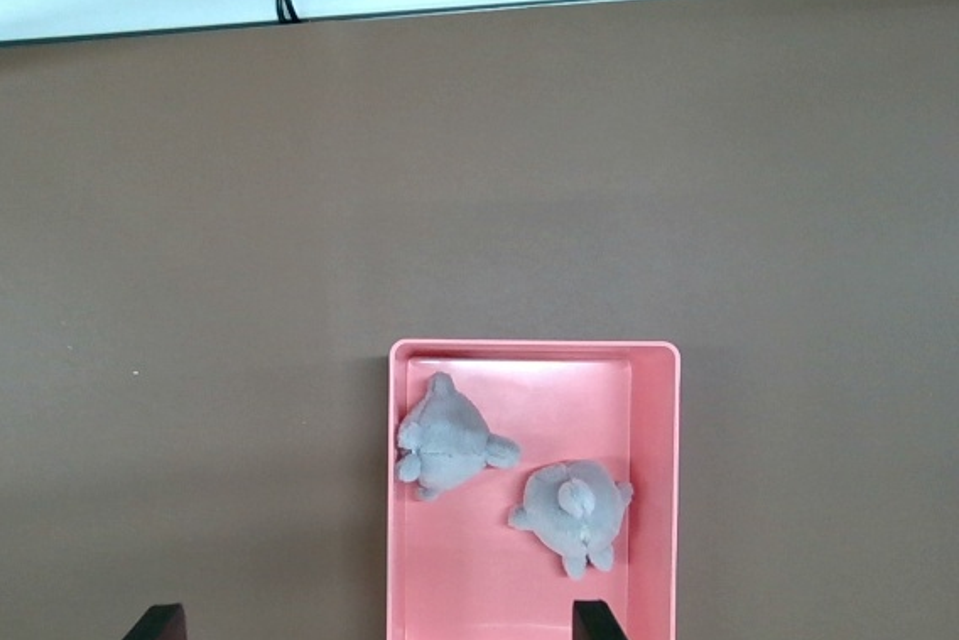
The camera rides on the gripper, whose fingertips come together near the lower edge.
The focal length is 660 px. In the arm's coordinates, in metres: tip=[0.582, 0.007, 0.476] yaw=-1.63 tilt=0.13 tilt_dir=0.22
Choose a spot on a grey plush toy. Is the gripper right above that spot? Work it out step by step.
Grey plush toy: pixel (446, 441)
Going straight down, the gripper lands at: (422, 448)
Gap right in the picture ≈ 0.020 m
Gap up in the picture ≈ 0.005 m
Picture right, in the arm's axes = (cos(yaw), sin(yaw)) = (cos(-1.63), sin(-1.63)) = (-0.059, -0.998)
Picture up, in the arm's axes = (-sin(yaw), cos(yaw)) = (0.998, -0.059)
Move = gap right * picture right + gap up * picture up = 0.020 * (-0.059, -0.998) + 0.005 * (0.998, -0.059) = (0.004, -0.020) m
New position = tip + move = (0.582, 0.007) + (0.004, -0.020) = (0.586, -0.013) m
Distance to move = sqrt(0.004^2 + (-0.020)^2) = 0.02040 m
Lined up (within 0.02 m)? 0.02040 >= 0.02, so no
